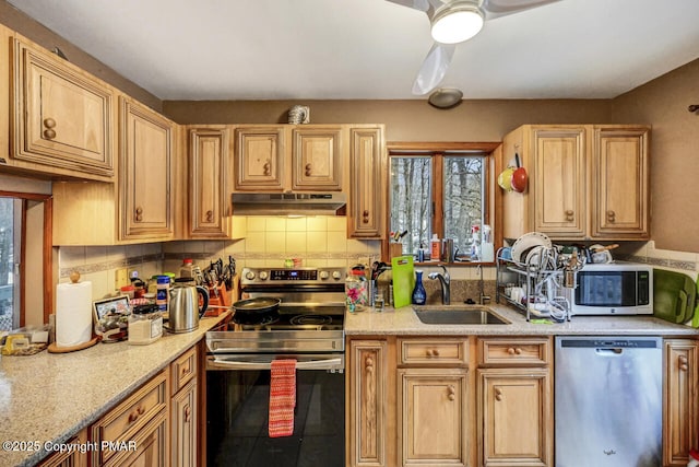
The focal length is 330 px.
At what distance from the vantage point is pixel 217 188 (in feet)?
7.48

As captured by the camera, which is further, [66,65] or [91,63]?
[91,63]

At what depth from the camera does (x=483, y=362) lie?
1903 mm

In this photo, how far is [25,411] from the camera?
1.02 m

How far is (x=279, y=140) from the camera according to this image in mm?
2264

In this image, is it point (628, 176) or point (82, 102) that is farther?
point (628, 176)

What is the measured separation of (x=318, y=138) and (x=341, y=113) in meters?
0.41

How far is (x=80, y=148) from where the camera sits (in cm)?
141

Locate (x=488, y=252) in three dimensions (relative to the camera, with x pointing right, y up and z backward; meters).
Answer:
(1.12, -0.15, -2.61)

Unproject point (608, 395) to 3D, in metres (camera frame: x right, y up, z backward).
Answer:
(1.49, -0.93, -1.86)

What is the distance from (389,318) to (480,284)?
90 centimetres

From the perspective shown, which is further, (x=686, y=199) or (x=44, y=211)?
(x=686, y=199)

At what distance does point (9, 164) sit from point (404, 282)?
2134 mm

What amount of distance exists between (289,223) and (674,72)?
2741 mm

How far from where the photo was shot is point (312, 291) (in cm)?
249

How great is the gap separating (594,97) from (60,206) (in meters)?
3.57

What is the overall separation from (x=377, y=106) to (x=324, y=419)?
218cm

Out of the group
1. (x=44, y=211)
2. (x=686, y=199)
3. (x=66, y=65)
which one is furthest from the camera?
(x=686, y=199)

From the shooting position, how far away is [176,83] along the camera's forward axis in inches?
88.8

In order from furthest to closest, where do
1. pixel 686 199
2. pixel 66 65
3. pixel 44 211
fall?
pixel 686 199 → pixel 44 211 → pixel 66 65

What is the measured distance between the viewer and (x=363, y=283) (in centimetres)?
230

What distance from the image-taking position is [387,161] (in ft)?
8.28

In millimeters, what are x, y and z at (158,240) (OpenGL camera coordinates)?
(-1180, -41, -2014)
